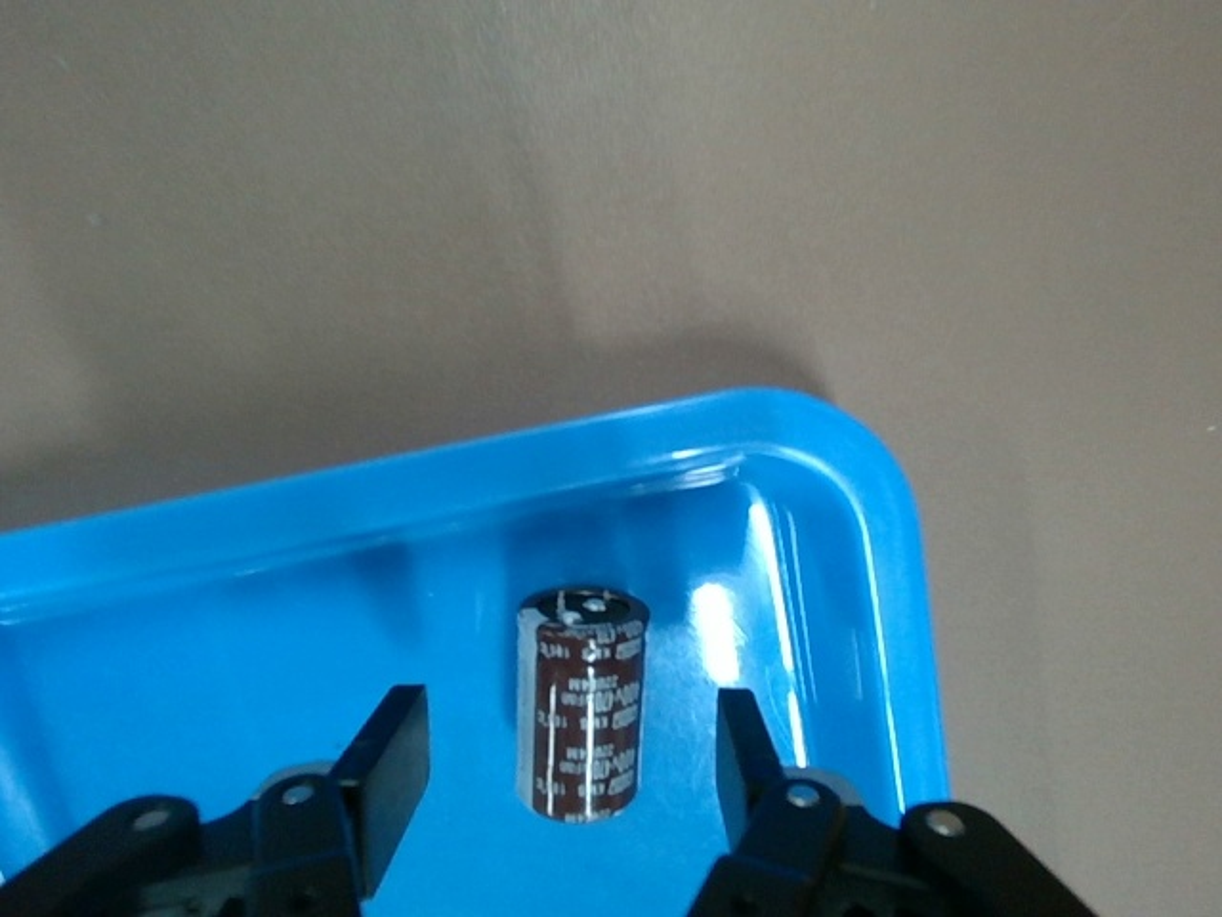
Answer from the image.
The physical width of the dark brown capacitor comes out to 2.7 cm.
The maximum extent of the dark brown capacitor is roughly 5.3 cm.
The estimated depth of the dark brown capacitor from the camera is 16.1 cm.
